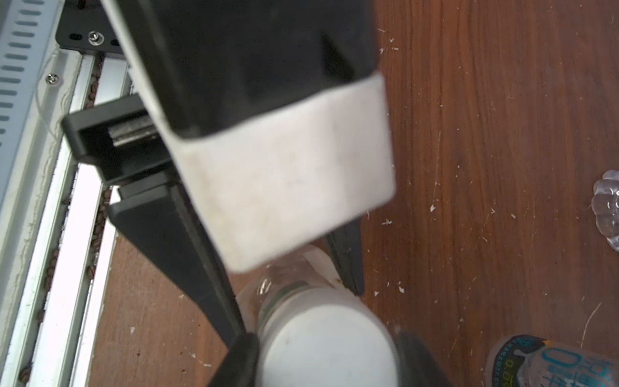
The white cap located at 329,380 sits 93 millimetres from the camera.
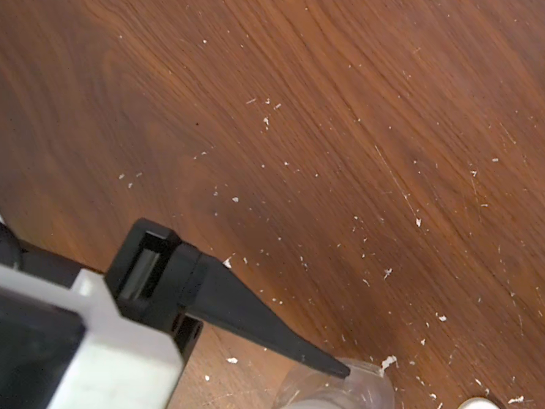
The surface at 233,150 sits 410 millimetres from the camera.
